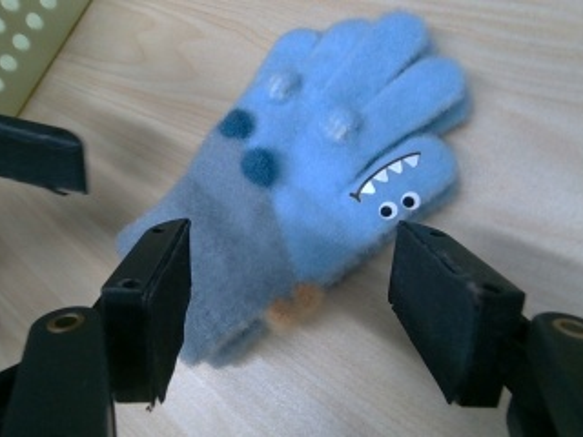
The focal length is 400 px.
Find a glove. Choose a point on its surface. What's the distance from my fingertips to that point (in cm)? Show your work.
Where the fingertips would meet: at (284, 241), depth ≈ 11.2 cm
Glove: at (323, 172), depth ≈ 13.8 cm
Forward = object depth - fingertip depth = 13.8 - 11.2 = 2.6 cm
Right of the fingertips ≈ 1.6 cm
Down from the fingertips ≈ -2.3 cm
Total distance = sqrt(forward^2 + right^2 + down^2) = sqrt(2.6^2 + 1.6^2 + (-2.3)^2) = 3.8 cm
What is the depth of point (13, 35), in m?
0.233
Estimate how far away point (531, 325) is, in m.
0.065
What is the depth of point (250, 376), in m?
0.141
